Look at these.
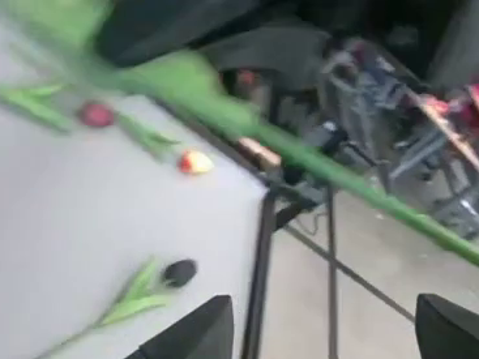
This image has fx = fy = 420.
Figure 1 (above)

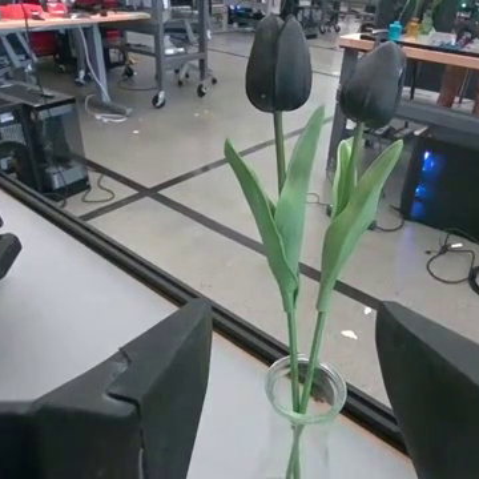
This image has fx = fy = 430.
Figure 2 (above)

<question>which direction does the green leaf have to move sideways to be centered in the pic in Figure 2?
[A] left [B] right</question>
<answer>A</answer>
